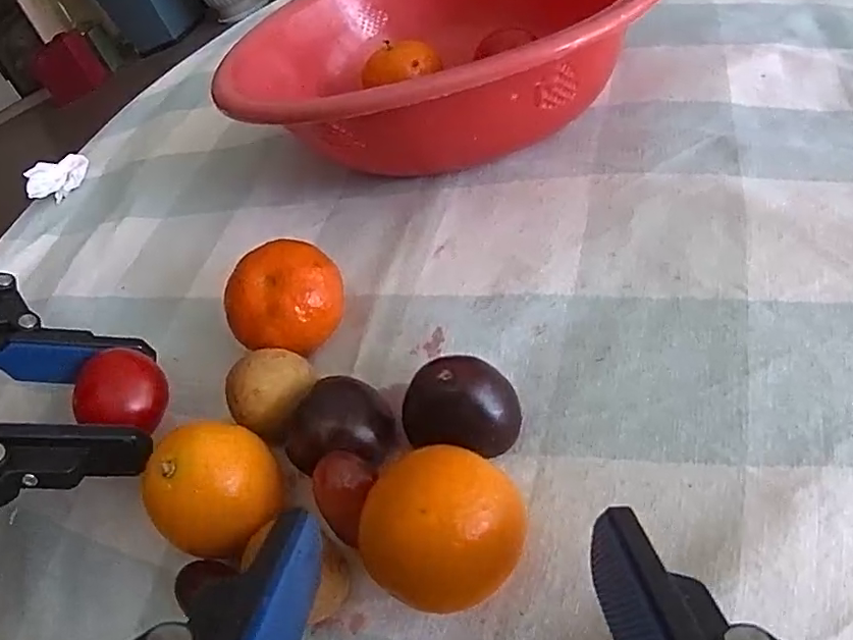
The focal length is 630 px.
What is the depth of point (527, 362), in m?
0.17
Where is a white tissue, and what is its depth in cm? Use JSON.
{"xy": [44, 176], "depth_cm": 35.5}
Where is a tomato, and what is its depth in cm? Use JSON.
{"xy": [118, 387], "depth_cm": 17.2}
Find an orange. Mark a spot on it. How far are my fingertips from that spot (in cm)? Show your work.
Where the fingertips would meet: pixel (456, 534), depth ≈ 12.9 cm
Orange: pixel (446, 521), depth ≈ 12.3 cm
Ahead = object depth - fingertip depth = 12.3 - 12.9 = -0.6 cm
Right of the fingertips ≈ -0.2 cm
Down from the fingertips ≈ -0.5 cm
Distance = √(ahead² + right² + down²) = √((-0.6)² + (-0.2)² + (-0.5)²) = 0.8 cm
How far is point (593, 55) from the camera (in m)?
0.19
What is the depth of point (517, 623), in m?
0.13
